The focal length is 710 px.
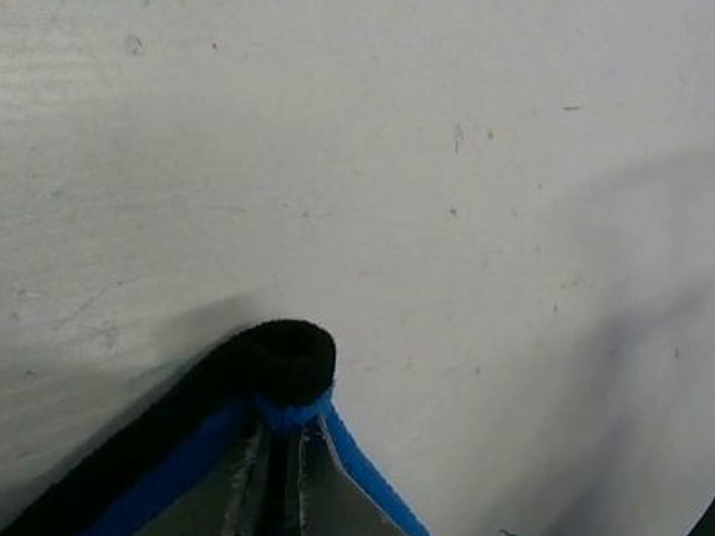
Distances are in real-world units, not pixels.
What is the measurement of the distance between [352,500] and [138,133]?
7.7 cm

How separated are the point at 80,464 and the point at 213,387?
0.028m

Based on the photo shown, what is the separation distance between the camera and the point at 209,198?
14.1cm

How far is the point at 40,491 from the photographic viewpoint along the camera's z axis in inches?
4.71

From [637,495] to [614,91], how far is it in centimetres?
16.8

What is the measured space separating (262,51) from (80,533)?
0.100m

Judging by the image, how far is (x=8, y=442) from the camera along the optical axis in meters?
0.115

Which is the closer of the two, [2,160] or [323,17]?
[2,160]

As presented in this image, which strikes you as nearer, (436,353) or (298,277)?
(298,277)

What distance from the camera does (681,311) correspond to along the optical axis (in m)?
0.320

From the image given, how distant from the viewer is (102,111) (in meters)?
0.125

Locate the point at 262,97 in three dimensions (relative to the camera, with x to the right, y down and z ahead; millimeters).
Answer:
(-20, -36, 149)

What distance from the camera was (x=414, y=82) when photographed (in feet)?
0.600

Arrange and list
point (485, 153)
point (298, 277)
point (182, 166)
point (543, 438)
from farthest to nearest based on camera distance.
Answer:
1. point (543, 438)
2. point (485, 153)
3. point (298, 277)
4. point (182, 166)

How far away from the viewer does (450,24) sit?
0.192 metres

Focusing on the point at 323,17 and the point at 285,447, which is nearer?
the point at 285,447

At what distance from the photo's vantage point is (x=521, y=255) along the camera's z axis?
22.4cm

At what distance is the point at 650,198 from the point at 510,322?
0.343 feet

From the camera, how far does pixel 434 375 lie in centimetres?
19.6

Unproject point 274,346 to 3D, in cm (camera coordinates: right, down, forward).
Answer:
(-1.7, 1.6, 14.4)

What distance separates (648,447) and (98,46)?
10.86 inches

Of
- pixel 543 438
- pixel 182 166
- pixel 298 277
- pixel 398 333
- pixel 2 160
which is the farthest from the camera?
pixel 543 438

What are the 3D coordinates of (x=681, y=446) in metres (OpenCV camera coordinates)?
(0.152, 0.084, 0.334)
